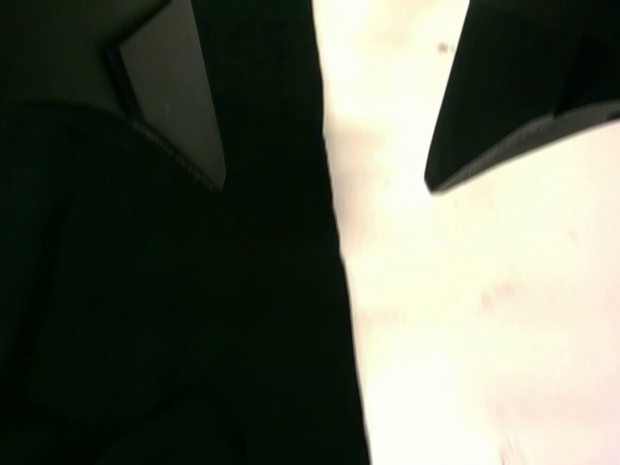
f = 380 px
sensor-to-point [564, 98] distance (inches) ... 2.8
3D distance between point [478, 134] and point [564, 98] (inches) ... 1.4
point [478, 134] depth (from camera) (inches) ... 4.2
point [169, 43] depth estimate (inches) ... 3.7
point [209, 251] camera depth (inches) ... 9.0
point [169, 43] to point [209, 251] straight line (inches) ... 6.0
